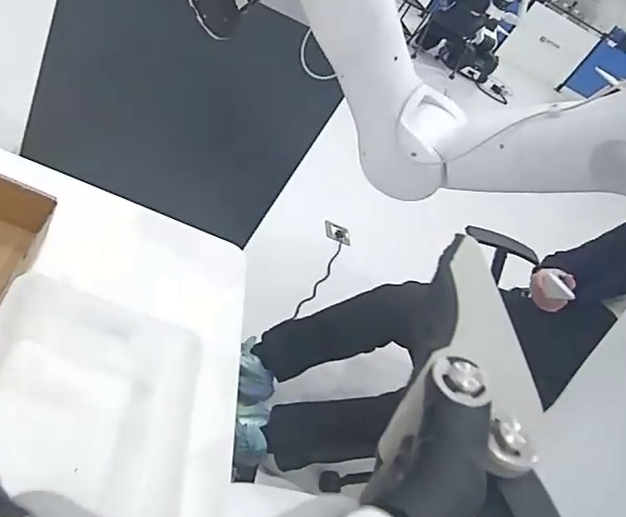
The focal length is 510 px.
From the camera's point of view, is the spot at pixel <168, 106> or the spot at pixel <219, 380> farther away?
Answer: the spot at pixel <168, 106>
the depth at the spot at pixel <226, 112>?
Answer: 1.26 m
Tell me how much more distant the spot at pixel <14, 90> is than the spot at pixel <177, 46>.
Answer: 0.77 m
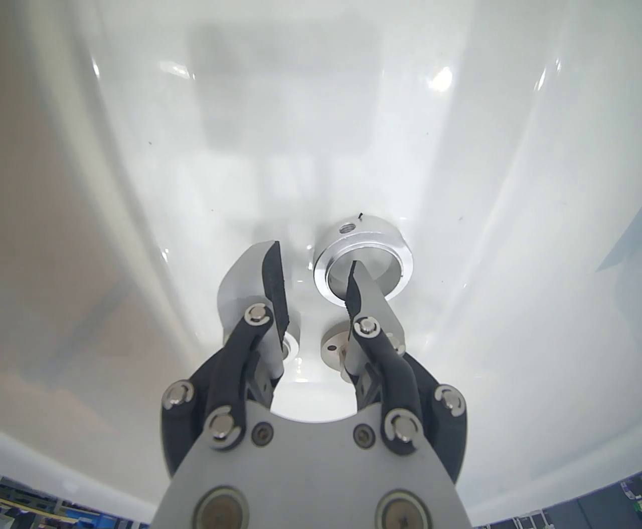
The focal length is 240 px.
From the camera's point of view, is the spot at pixel <450, 88> or the spot at pixel <441, 265> farther away?
Answer: the spot at pixel <441, 265>
the depth at the spot at pixel <347, 391>?
Answer: 0.22 m
Tell me how much more distant the spot at pixel <312, 382> is than the spot at pixel <485, 256>.
Answer: 0.08 m
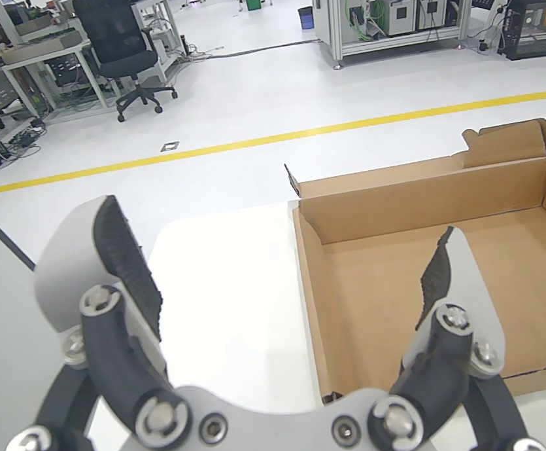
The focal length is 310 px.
From the camera's point of view, is the spot at pixel <272, 107> or the spot at pixel <40, 23> farther away?
Answer: the spot at pixel <40, 23>
the depth at the spot at pixel <272, 228>?
Answer: 0.45 m
Tell me how much more distant the spot at pixel <14, 41> is than the spot at pixel <84, 10>.
Answer: 0.58 m
